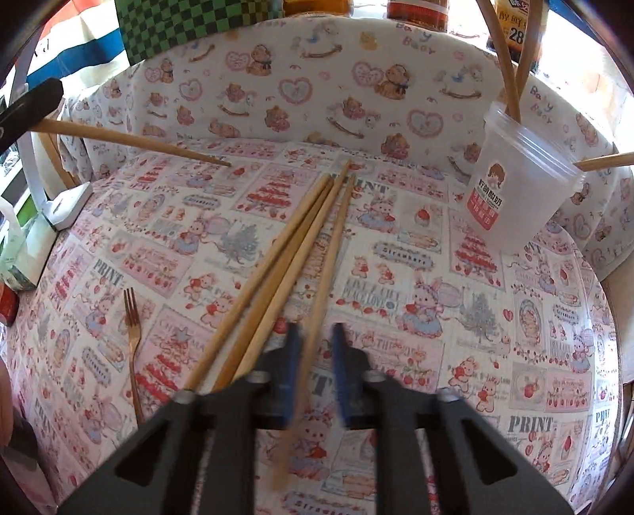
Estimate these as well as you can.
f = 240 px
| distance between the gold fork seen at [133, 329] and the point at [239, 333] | 8.1 centimetres |
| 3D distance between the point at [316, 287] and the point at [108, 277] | 17.8 centimetres |
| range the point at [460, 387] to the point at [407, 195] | 15.9 centimetres |
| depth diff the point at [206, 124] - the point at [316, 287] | 10.0 centimetres |
